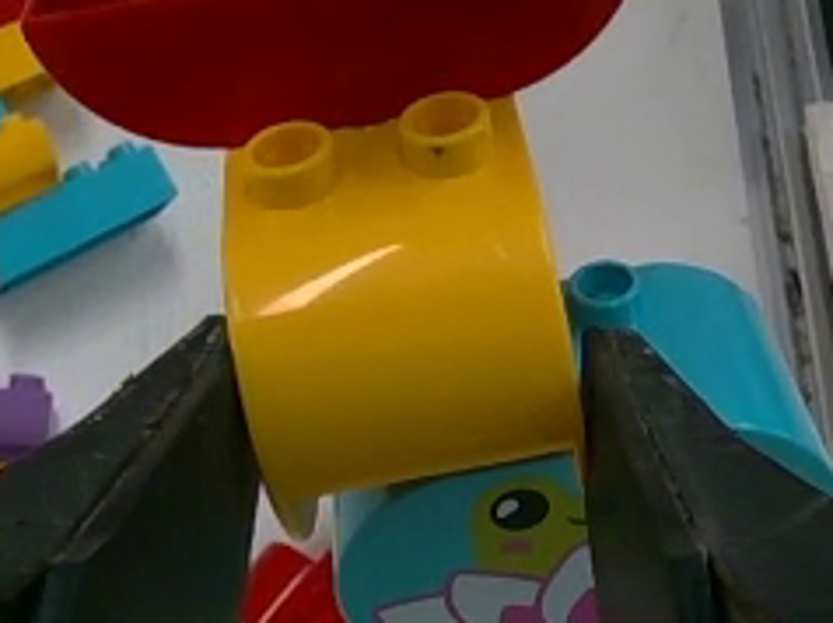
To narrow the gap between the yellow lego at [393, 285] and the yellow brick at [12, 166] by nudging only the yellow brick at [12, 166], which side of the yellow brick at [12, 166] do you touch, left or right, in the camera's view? left
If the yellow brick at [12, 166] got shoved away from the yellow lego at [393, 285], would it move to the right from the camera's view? no
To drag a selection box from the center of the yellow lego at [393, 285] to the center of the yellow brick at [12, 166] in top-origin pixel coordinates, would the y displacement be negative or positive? negative
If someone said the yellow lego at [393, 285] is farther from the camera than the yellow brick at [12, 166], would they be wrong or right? wrong
